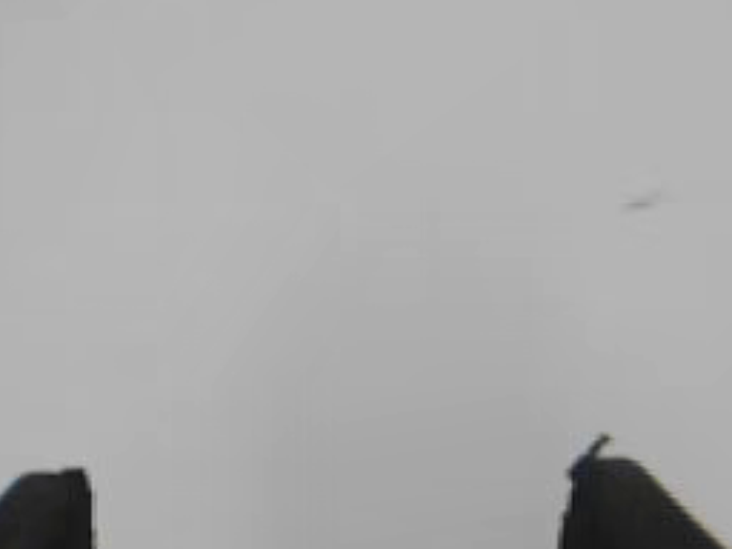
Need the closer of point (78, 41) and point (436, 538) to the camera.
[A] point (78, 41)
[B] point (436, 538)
B
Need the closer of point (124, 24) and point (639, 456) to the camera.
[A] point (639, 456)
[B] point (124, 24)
A
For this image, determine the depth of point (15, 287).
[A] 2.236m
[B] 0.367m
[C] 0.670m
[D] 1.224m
B
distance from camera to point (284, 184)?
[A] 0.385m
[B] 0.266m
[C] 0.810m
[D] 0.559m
A
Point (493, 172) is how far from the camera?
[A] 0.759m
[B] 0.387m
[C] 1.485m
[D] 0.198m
B
